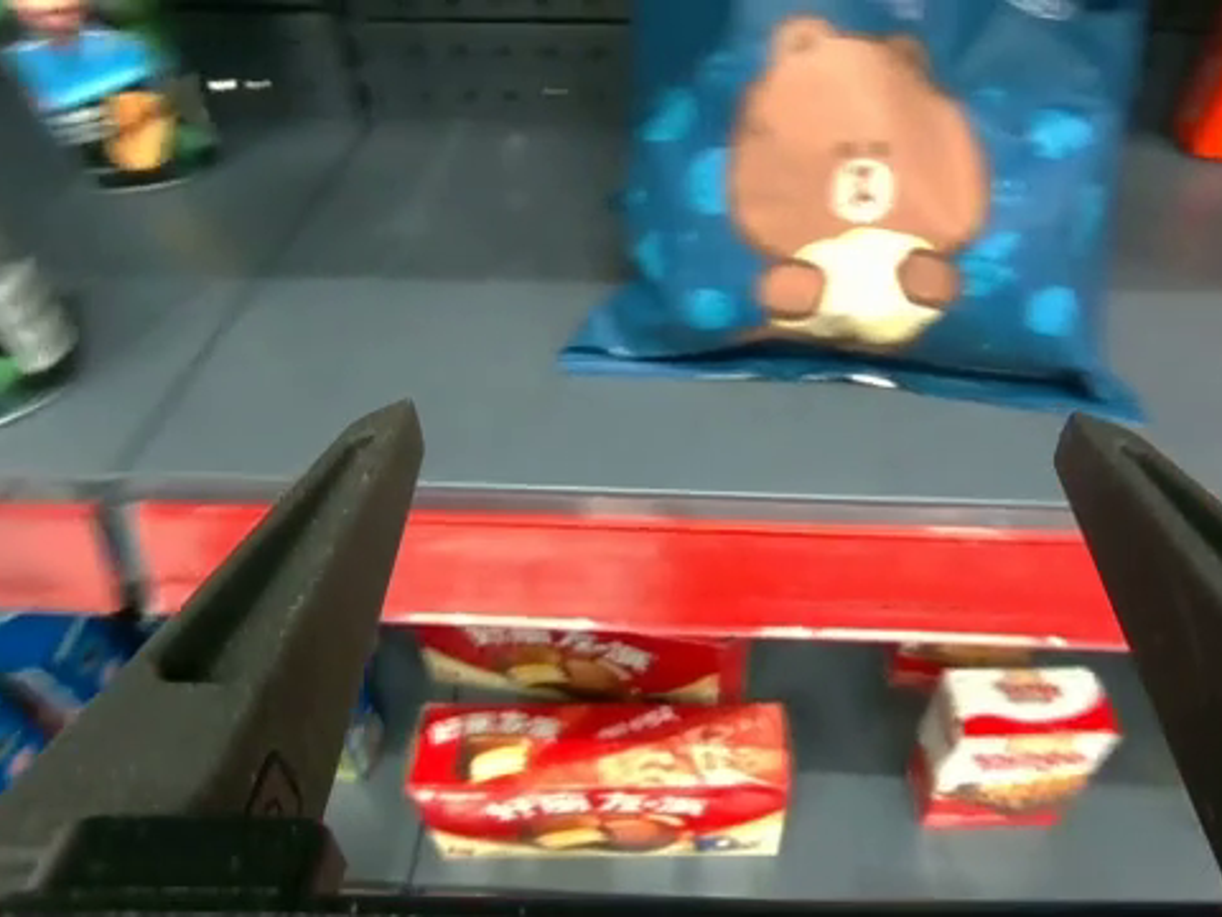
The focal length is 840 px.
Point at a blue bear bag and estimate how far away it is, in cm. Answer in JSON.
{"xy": [869, 194], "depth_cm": 25.1}
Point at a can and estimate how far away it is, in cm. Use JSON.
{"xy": [87, 49], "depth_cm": 36.8}
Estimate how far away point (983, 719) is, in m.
0.500
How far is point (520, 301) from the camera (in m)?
0.343
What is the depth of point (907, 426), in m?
0.285
